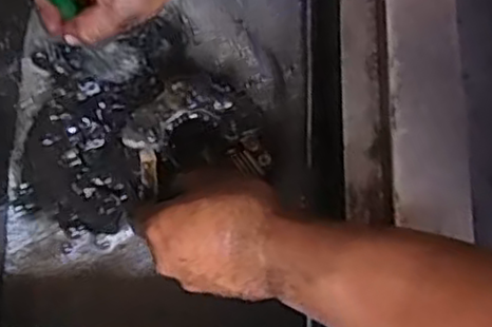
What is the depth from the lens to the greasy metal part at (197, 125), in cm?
61.3
